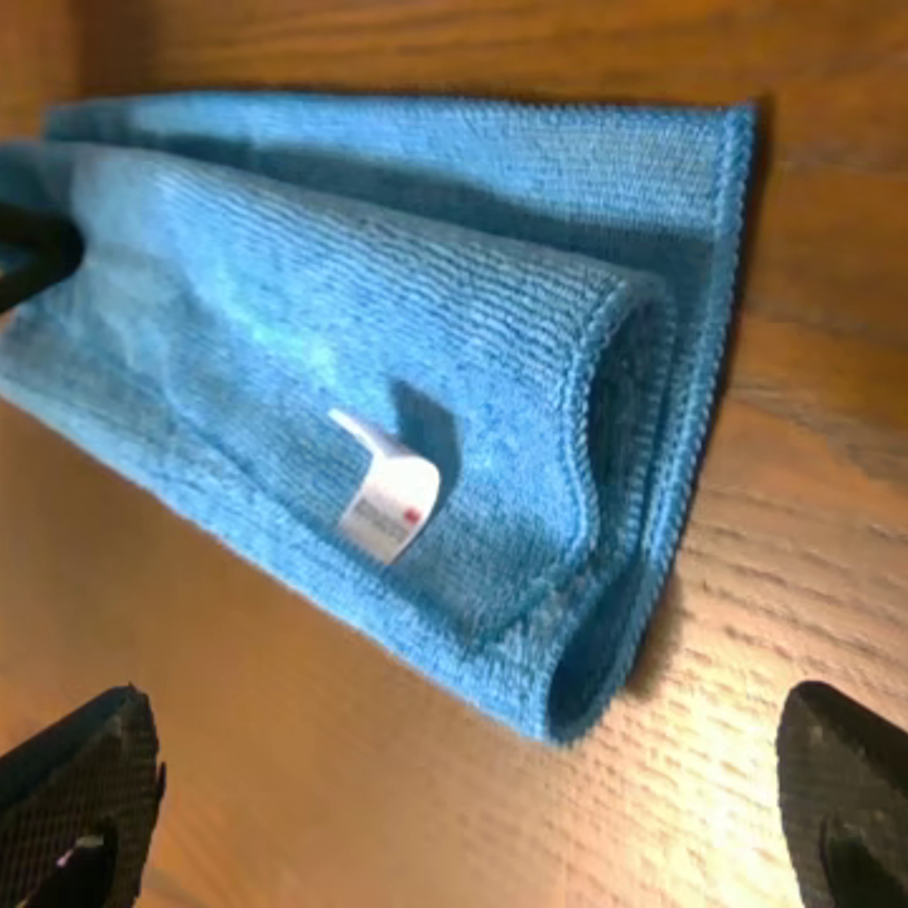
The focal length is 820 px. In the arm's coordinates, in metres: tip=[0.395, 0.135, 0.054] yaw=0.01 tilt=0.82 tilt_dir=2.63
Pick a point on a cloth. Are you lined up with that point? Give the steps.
Cloth: pixel (440, 266)
Where the gripper would land, going straight down: (709, 639)
Gap right in the image ≈ -0.045 m
Gap up in the image ≈ 0.066 m
Image right, in the arm's axes = (cos(yaw), sin(yaw)) = (cos(0.01), sin(0.01)) = (1.000, 0.010)
Image up, in the arm's axes = (-sin(yaw), cos(yaw)) = (-0.010, 1.000)
Move = gap right × image right + gap up × image up = -0.045 × (1.000, 0.010) + 0.066 × (-0.010, 1.000) = (-0.046, 0.066) m
Target = tip + move = (0.395, 0.135) + (-0.046, 0.066) = (0.349, 0.201) m
Length of the move = √((-0.046)² + 0.066²) = 0.080 m
Lined up (within 0.02 m)? 0.080 ≥ 0.02, so no
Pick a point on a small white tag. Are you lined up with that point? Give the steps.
Small white tag: pixel (389, 513)
Where the gripper would land, going straight down: (709, 639)
Gap right in the image ≈ -0.069 m
Gap up in the image ≈ 0.017 m
Image right, in the arm's axes = (cos(yaw), sin(yaw)) = (cos(0.01), sin(0.01)) = (1.000, 0.010)
Image up, in the arm's axes = (-sin(yaw), cos(yaw)) = (-0.010, 1.000)
Move = gap right × image right + gap up × image up = -0.069 × (1.000, 0.010) + 0.017 × (-0.010, 1.000) = (-0.069, 0.016) m
Target = tip + move = (0.395, 0.135) + (-0.069, 0.016) = (0.326, 0.151) m
Length of the move = √((-0.069)² + 0.016²) = 0.071 m
Lined up (within 0.02 m)? 0.071 ≥ 0.02, so no
